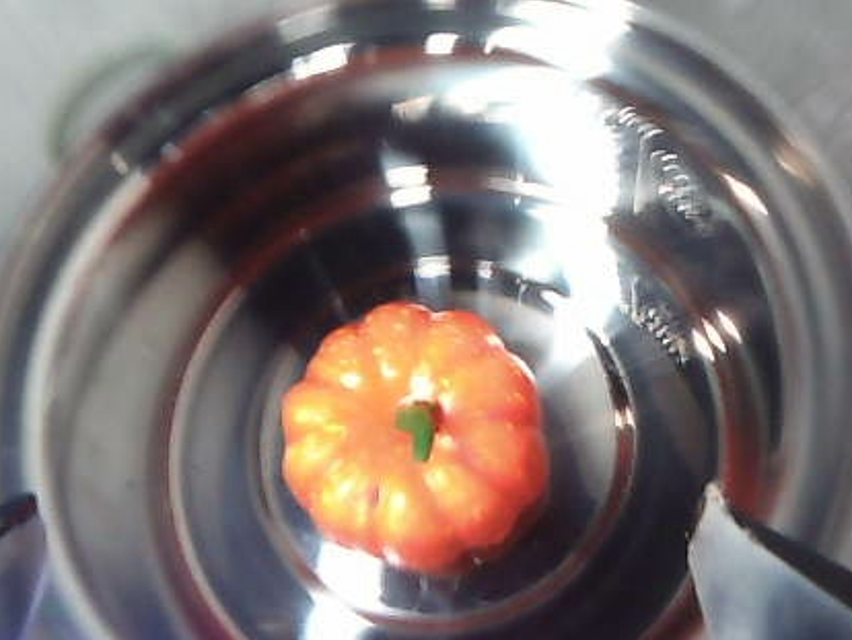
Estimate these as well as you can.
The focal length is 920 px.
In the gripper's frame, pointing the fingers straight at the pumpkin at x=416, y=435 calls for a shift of 1.3 cm right and 4.5 cm down.
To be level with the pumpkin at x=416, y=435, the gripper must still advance 11.6 cm.
